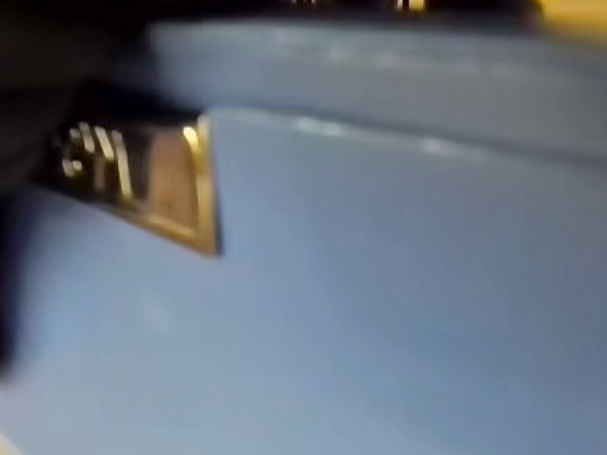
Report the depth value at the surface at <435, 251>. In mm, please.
It's roughly 57 mm from the lens.

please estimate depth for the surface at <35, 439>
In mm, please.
The camera is 122 mm from the surface at <35, 439>.

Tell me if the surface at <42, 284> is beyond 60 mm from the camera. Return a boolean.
true

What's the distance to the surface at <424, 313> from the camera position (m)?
Maybe 0.060 m.

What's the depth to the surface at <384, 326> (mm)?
Its depth is about 63 mm.

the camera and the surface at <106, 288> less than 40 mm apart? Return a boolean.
false

